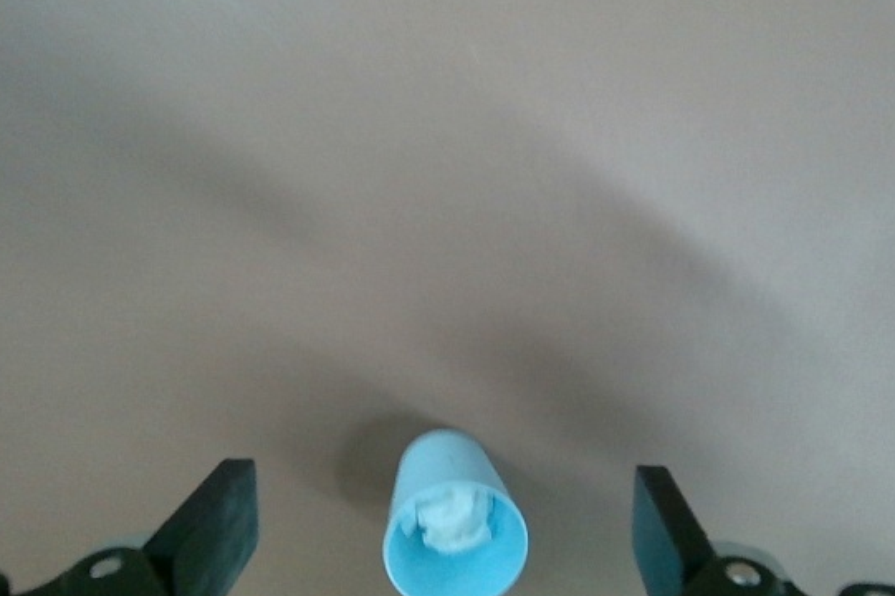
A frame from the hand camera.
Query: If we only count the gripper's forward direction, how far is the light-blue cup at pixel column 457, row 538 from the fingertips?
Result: About 17.5 cm along the axis.
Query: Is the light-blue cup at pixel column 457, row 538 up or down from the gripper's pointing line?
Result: Move down.
